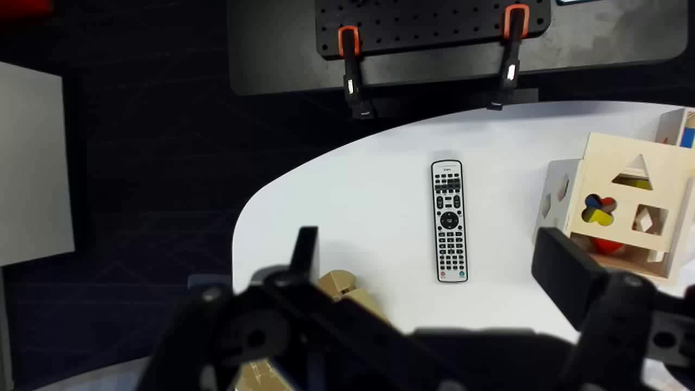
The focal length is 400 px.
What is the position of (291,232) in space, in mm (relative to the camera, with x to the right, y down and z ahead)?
(-112, 67, 753)

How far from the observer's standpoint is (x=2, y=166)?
155.4cm

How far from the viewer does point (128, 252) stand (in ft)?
5.864

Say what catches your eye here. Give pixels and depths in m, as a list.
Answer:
- cardboard box [337,282]: 0.678 m
- wooden cube [670,163]: 0.511 m

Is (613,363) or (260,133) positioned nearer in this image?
(613,363)

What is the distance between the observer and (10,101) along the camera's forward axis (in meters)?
1.579

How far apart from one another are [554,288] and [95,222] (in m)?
2.085

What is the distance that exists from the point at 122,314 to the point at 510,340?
6.823 feet

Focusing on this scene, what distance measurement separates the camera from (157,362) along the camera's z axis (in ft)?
0.275

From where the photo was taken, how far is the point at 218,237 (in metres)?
1.675

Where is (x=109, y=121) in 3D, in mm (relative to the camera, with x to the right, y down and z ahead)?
(-1069, -336, 1766)

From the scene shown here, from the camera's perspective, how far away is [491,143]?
0.671m

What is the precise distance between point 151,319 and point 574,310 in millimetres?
1965

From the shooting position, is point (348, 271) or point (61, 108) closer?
point (348, 271)

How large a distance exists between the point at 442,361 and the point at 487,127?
2.128 feet

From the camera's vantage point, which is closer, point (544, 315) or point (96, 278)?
point (544, 315)

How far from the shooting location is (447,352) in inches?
3.45

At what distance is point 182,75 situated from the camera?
1662mm
